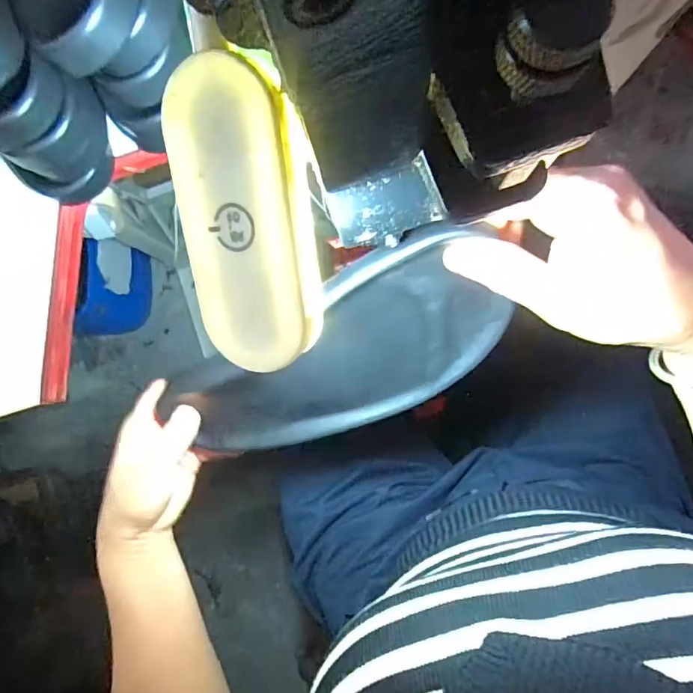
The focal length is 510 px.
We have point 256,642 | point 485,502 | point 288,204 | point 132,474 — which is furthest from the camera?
point 256,642

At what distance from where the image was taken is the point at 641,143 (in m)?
0.697

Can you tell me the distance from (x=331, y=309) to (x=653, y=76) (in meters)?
0.632

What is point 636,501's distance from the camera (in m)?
0.466

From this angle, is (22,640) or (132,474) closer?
(132,474)

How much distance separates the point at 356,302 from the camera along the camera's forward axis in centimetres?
27.5

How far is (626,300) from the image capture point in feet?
0.750

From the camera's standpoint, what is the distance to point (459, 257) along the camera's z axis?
24.9 centimetres

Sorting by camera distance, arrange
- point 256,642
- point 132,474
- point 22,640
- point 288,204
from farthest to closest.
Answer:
point 256,642 → point 22,640 → point 132,474 → point 288,204

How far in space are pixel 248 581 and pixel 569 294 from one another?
3.327 ft

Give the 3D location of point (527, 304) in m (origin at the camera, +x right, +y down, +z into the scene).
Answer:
(0.087, -0.020, 0.246)

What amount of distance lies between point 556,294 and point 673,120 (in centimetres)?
59.6

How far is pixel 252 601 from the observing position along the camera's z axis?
1061 mm

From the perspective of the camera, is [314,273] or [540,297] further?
[540,297]

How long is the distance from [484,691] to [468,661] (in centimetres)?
1.6

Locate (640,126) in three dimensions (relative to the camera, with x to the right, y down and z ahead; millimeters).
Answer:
(395, -295, 687)

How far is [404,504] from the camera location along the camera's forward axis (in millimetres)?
496

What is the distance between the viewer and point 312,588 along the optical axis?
1.673 ft

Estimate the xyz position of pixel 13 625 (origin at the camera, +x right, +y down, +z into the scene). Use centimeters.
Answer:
(-55.3, 46.2, 84.8)

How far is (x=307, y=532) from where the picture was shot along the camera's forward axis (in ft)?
1.672

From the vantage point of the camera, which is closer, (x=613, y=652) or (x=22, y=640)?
(x=613, y=652)

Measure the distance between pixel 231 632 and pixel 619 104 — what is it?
3.813 ft
